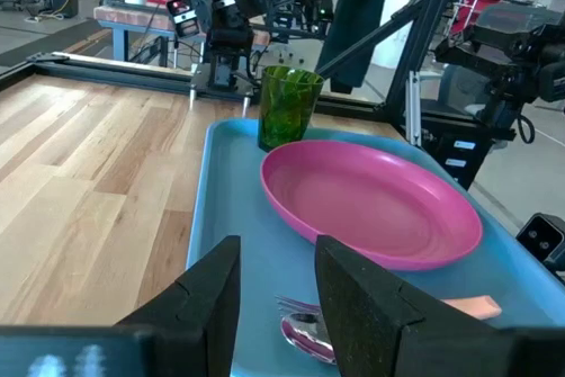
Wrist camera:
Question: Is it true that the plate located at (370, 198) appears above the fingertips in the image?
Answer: Yes.

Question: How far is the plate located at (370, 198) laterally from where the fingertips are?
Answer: Maybe 14.4 cm right.

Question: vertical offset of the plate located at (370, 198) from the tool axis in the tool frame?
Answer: You'd move 11.3 cm down.

